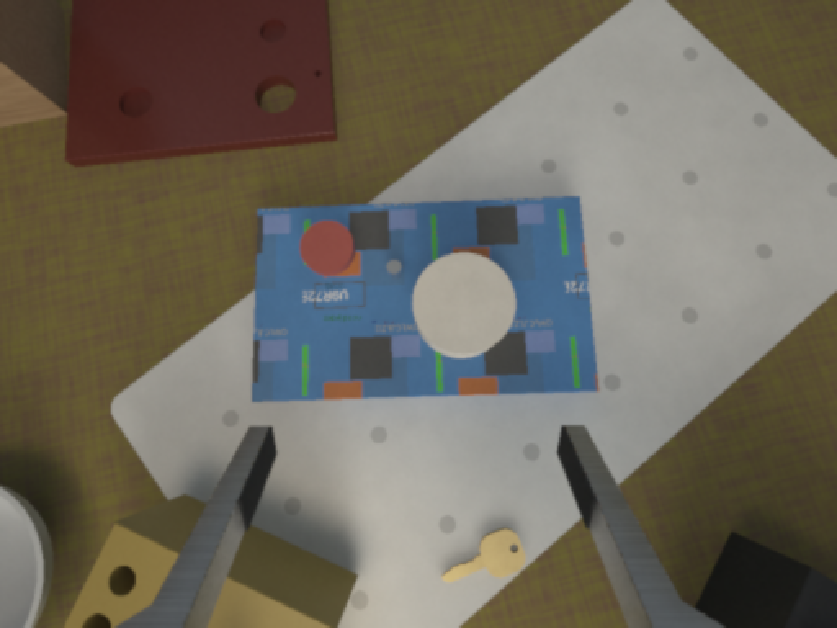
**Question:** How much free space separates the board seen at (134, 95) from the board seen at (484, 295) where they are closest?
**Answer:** Approximately 4 centimetres.

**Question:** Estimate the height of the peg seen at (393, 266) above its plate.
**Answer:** Approximately 1 centimetre.

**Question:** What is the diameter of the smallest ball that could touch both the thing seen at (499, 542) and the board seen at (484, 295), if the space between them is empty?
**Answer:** Approximately 7 centimetres.

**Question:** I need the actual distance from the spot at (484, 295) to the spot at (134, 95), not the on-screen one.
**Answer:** Approximately 24 centimetres.

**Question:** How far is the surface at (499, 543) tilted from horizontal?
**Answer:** Approximately 0°.

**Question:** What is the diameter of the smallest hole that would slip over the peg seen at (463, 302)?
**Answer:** Approximately 5 centimetres.

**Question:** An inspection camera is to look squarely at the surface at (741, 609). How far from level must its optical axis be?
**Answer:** Approximately 0°.

